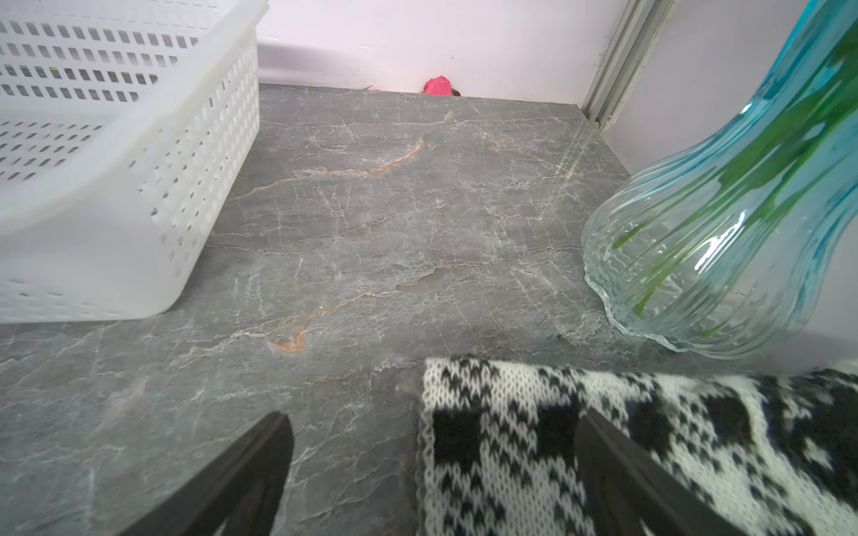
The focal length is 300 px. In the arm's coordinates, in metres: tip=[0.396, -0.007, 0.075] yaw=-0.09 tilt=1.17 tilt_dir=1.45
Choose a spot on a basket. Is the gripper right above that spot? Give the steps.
Basket: at (129, 88)
Spot straight below the gripper: (426, 446)
Error right in the image ≈ -0.262 m
Error up in the image ≈ 0.249 m
Image right, in the arm's axes = (cos(yaw), sin(yaw)) = (cos(-0.09), sin(-0.09)) = (0.996, -0.090)
Image up, in the arm's axes = (-sin(yaw), cos(yaw)) = (0.090, 0.996)
Move = error right × image right + error up × image up = -0.262 × (0.996, -0.090) + 0.249 × (0.090, 0.996) = (-0.239, 0.272) m
New position = tip + move = (0.396, -0.007) + (-0.239, 0.272) = (0.157, 0.265) m
Length of the move = √((-0.239)² + 0.272²) = 0.362 m
Lined up (within 0.02 m)? 0.362 ≥ 0.02, so no
